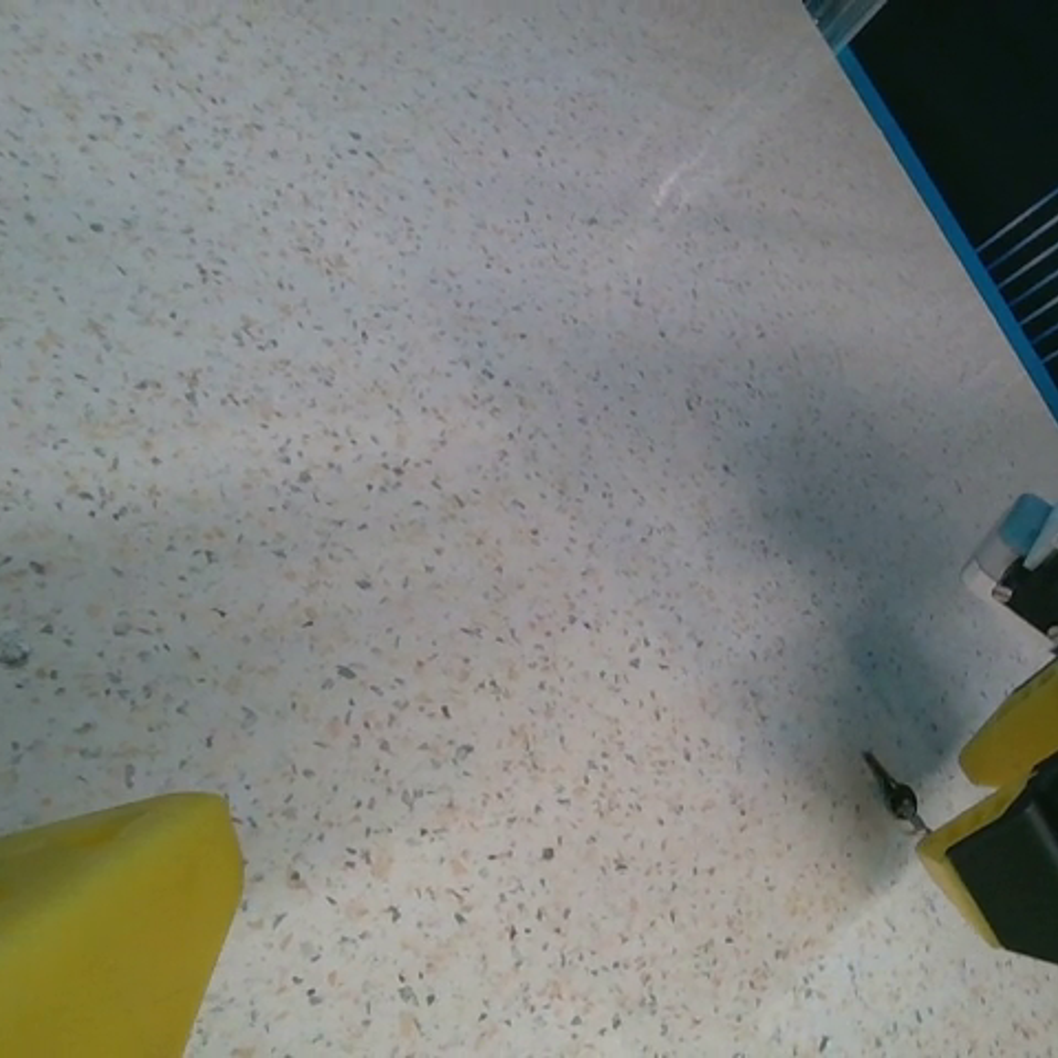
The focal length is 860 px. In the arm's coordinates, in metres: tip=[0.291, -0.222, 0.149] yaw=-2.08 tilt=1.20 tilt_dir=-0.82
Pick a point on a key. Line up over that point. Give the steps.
Key: at (893, 787)
Spot straight below the gripper: (267, 979)
Offset right in the picture: about 0.219 m
Offset up in the picture: about 0.087 m
Picture right, in the arm's axes = (cos(yaw), sin(yaw)) = (cos(-2.08), sin(-2.08)) = (-0.487, -0.873)
Picture up, in the arm's axes = (-sin(yaw), cos(yaw)) = (0.873, -0.487)
Move = offset right * picture right + offset up * picture up = 0.219 * (-0.487, -0.873) + 0.087 * (0.873, -0.487) = (-0.031, -0.234) m
Target = tip + move = (0.291, -0.222) + (-0.031, -0.234) = (0.260, -0.456) m
Distance to move = sqrt((-0.031)^2 + (-0.234)^2) = 0.236 m
Lined up already (within 0.02 m)? 0.236 >= 0.02, so no
